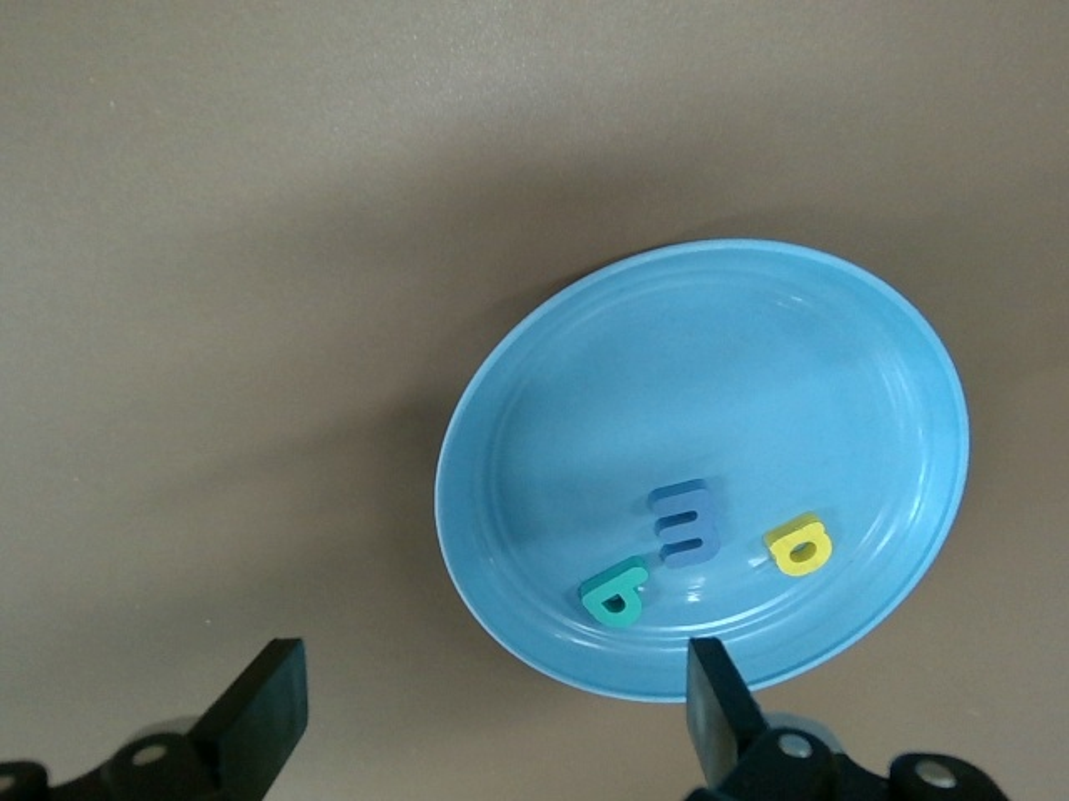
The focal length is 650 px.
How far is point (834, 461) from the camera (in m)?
0.26
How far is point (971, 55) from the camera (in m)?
0.20
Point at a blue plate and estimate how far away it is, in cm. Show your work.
Position in the image: (762, 374)
Opposite edges: (437, 511), (966, 427)
Size in the image = sqrt((966 - 437)^2 + (511 - 427)^2) = 536 px
Real size: about 19.2 cm
Depth = focal length * real size / size in the image = 650 * 19.2 / 536 = 23.3 cm
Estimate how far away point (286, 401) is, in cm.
24.1
